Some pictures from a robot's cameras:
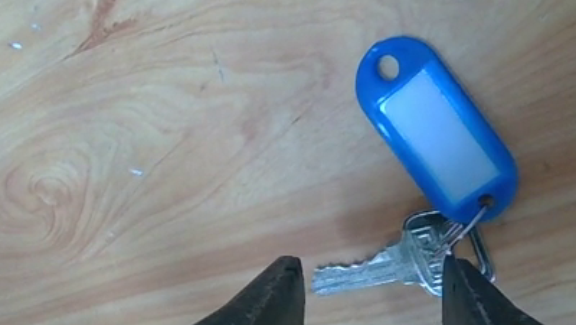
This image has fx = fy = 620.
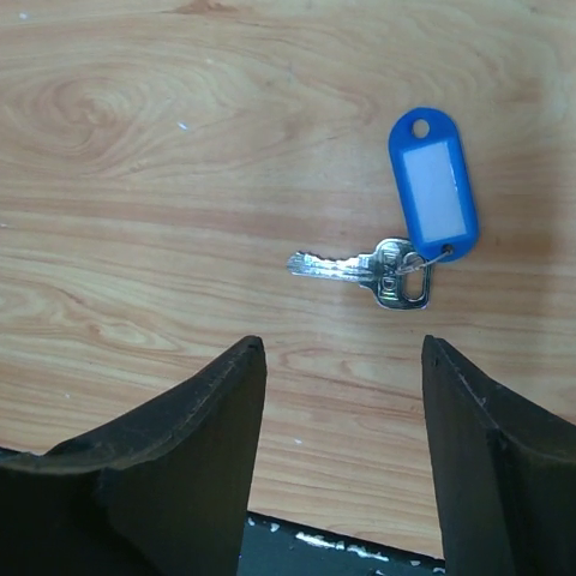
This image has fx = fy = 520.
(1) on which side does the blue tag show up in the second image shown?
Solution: right
